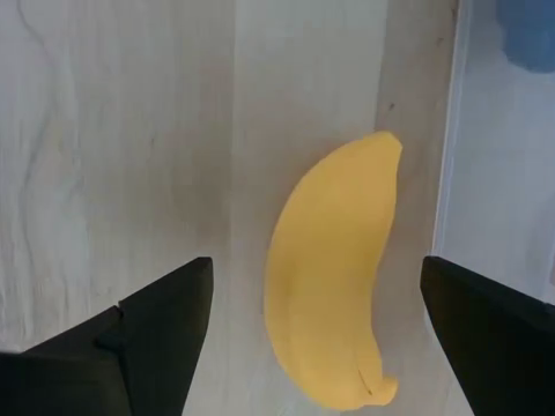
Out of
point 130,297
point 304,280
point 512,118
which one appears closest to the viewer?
point 130,297

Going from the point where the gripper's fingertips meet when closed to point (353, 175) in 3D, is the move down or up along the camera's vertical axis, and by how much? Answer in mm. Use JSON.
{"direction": "up", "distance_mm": 29}

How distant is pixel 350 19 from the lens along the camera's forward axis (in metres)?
0.11

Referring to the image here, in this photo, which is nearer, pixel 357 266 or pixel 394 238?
pixel 357 266

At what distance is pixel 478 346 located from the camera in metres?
0.08

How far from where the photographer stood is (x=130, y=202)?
0.12 metres

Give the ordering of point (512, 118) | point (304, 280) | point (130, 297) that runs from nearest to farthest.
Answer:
point (130, 297)
point (304, 280)
point (512, 118)

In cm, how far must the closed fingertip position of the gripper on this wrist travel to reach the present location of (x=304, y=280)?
0.6

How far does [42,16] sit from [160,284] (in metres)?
0.09

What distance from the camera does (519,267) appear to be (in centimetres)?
14.2

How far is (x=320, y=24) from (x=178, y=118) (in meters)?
0.05

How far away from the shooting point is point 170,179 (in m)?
0.12

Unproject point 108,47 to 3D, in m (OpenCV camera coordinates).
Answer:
(-0.050, -0.047, 0.111)

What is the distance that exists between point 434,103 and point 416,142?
14 millimetres

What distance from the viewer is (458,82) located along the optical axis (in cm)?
12.2

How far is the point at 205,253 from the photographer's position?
13.0 cm

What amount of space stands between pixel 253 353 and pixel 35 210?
9.0 centimetres

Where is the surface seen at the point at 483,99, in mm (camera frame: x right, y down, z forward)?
(70, -37, 124)

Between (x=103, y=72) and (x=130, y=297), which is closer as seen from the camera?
(x=130, y=297)

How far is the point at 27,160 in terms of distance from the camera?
0.383ft

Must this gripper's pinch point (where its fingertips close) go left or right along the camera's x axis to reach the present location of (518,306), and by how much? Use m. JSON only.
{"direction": "right", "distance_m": 0.035}

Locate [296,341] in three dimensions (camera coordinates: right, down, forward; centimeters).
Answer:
(0.6, 4.0, 11.1)

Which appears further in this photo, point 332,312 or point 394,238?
point 394,238

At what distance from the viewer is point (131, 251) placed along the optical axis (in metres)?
0.13

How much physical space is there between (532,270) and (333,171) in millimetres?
100

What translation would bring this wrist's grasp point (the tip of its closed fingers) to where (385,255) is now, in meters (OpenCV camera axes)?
(0.027, -0.003, 0.027)

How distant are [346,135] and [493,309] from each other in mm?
69
